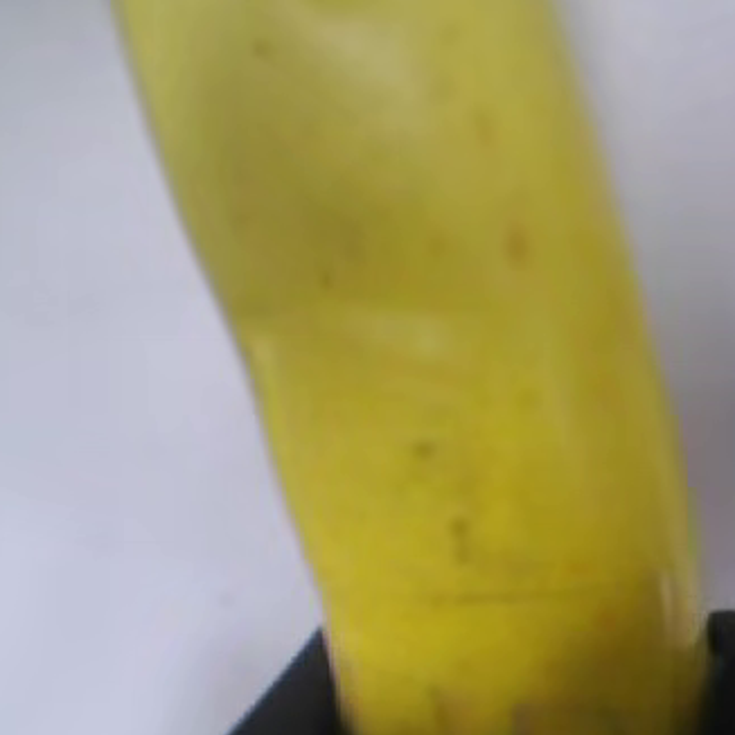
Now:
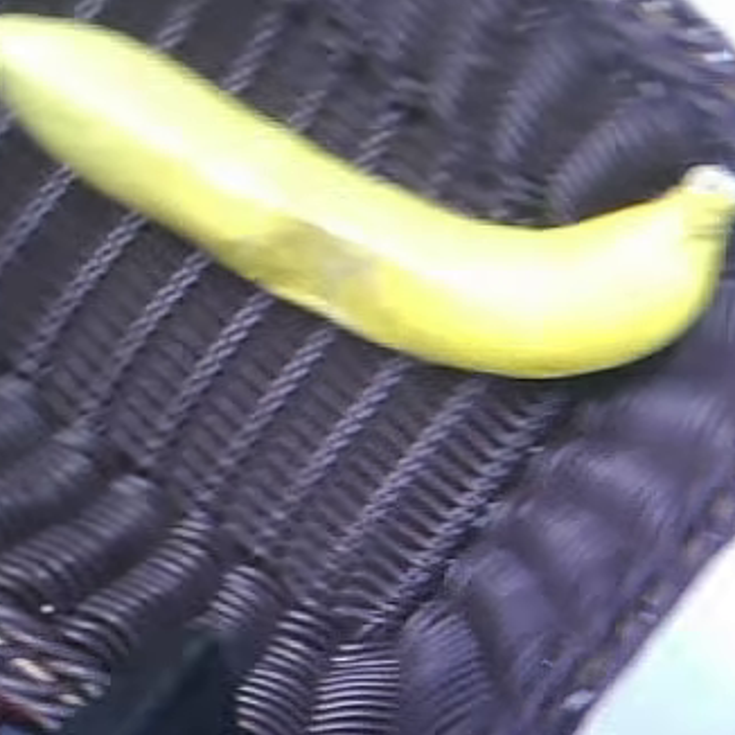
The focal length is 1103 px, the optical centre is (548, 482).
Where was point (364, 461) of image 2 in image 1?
out of view
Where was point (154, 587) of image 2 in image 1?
out of view
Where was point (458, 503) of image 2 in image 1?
out of view
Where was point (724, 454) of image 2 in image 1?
out of view
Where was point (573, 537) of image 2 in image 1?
out of view
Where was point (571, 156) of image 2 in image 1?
out of view
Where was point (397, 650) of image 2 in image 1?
out of view
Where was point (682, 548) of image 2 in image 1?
out of view
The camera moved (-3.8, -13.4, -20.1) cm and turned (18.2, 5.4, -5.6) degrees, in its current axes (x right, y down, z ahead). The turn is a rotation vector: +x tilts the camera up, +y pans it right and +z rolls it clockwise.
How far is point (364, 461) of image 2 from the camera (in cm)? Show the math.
Same point in image 1: out of view, so can't triangulate
Depth ≈ 29.3 cm
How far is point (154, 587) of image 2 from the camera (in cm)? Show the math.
Same point in image 1: out of view, so can't triangulate
Depth ≈ 25.7 cm
